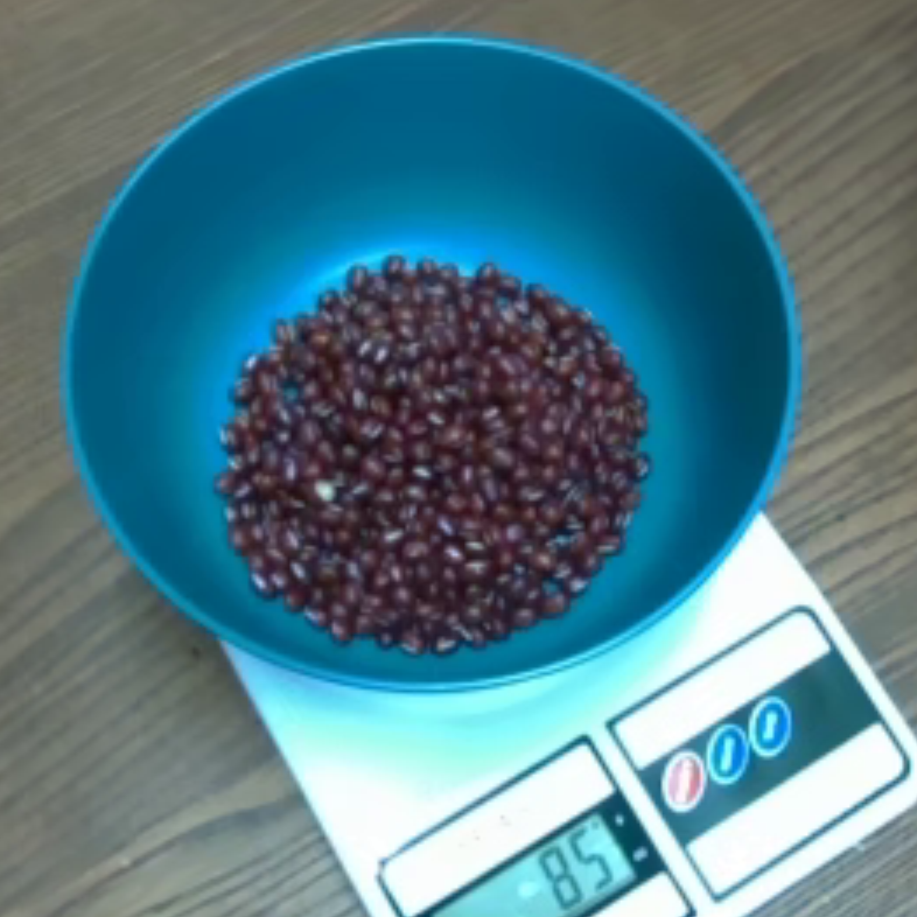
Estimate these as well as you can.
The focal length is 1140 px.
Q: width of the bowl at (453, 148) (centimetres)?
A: Around 16.9 cm across.
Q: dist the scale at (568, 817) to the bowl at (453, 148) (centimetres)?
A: Just about 18.6 cm.
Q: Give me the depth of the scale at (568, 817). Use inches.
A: Estimated at 12.1 in.
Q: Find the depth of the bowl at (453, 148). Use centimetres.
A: It's roughly 31.3 cm from the lens.
